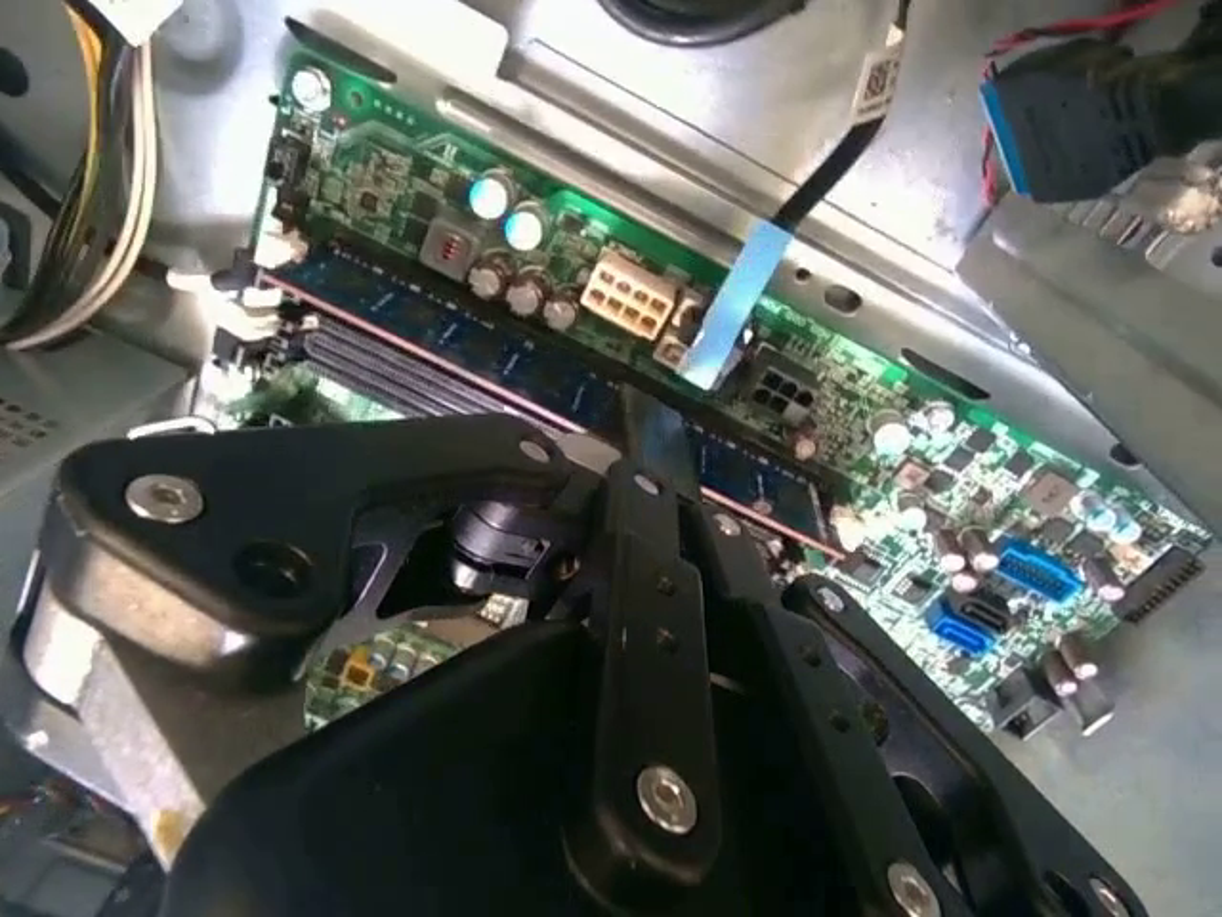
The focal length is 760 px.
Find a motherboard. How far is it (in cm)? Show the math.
Pixel: (451, 281)
Edge pixels: (257, 228), (1096, 667)
Size in the image = √((1096 - 257)² + (667 - 228)²) = 947 px
Real size ≈ 22.9 cm
Distance = focal length × real size / size in the image = 760 × 22.9 / 947 = 18.4 cm
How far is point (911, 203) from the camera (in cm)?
16.7
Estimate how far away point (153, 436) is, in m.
0.075
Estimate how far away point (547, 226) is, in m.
0.160
